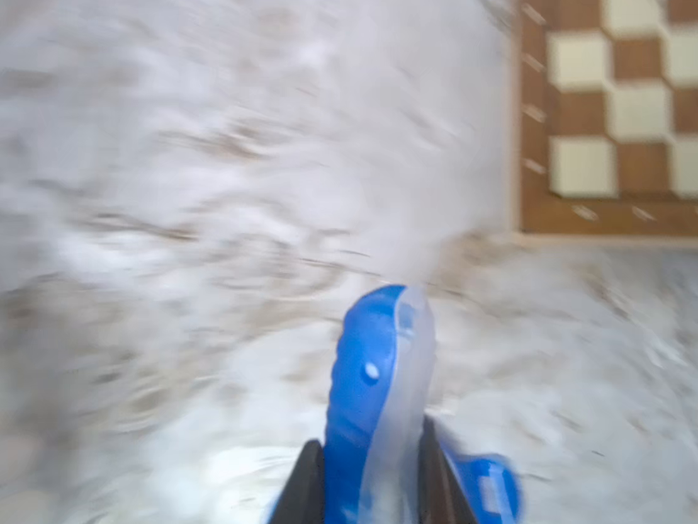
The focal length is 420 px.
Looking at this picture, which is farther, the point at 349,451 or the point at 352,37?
the point at 352,37

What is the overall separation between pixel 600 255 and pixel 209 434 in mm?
241

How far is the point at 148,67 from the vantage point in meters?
0.301

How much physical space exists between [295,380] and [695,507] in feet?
0.673

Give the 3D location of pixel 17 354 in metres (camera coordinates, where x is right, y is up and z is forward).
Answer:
(-0.223, -0.057, 0.307)

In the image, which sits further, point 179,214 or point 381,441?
point 179,214

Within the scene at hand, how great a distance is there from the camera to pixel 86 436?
0.287 m

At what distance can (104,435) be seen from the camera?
0.284 metres

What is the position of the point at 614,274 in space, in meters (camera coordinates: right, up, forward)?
(0.139, -0.006, 0.215)

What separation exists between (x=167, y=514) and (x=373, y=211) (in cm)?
20.5

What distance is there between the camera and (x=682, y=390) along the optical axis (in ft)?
0.669

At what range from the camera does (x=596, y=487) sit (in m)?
0.211

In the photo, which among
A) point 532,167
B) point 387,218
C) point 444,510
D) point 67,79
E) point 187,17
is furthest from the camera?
point 67,79

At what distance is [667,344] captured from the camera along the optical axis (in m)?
0.207

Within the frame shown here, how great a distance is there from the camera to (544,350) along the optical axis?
0.221 m

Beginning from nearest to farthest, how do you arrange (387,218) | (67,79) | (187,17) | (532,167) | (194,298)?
(532,167) → (387,218) → (194,298) → (187,17) → (67,79)

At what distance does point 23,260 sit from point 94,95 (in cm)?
12.0

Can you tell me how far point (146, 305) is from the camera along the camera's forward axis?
0.284 meters

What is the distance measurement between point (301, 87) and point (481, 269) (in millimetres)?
156

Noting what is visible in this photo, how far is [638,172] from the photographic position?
18.8 cm

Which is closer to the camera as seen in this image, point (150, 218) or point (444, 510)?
point (444, 510)

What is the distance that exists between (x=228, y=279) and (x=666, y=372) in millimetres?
244

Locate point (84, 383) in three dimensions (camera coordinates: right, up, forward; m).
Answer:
(-0.169, -0.071, 0.291)
